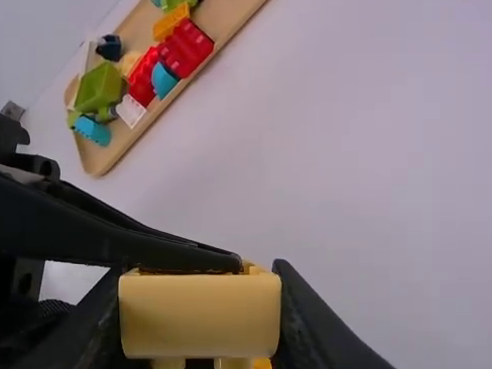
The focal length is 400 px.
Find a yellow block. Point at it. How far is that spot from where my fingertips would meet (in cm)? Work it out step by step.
Where the fingertips would meet: at (201, 284), depth ≈ 9.5 cm
Yellow block: at (162, 28), depth ≈ 54.9 cm
Forward = object depth - fingertip depth = 54.9 - 9.5 = 45.4 cm
Right of the fingertips ≈ -5.1 cm
Down from the fingertips ≈ -18.9 cm
Straight-line distance = √(forward² + right² + down²) = √(45.4² + (-5.1)² + (-18.9)²) = 49.4 cm
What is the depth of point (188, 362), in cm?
9.3
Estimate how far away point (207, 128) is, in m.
0.437
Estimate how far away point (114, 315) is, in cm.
7.5
